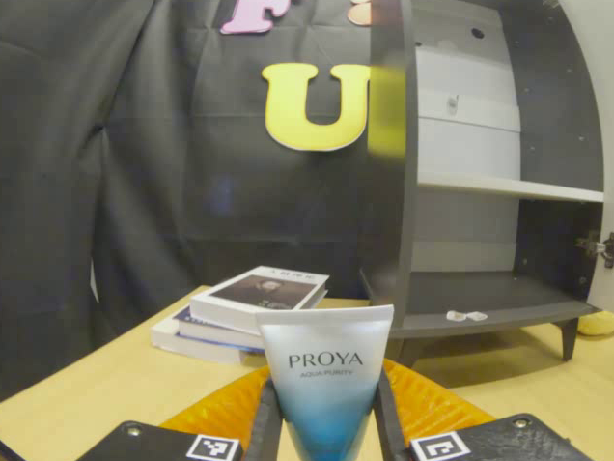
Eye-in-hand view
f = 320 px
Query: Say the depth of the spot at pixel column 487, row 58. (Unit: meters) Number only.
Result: 0.591
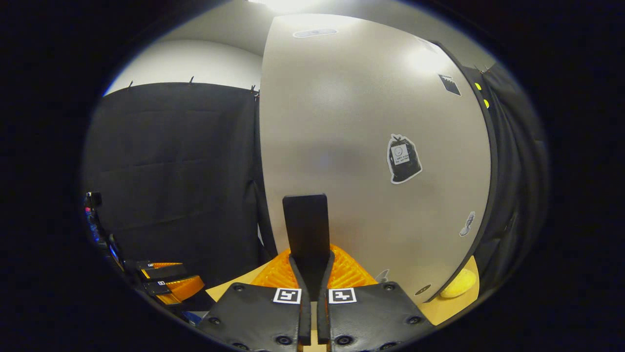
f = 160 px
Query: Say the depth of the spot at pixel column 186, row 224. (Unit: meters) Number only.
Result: 0.746
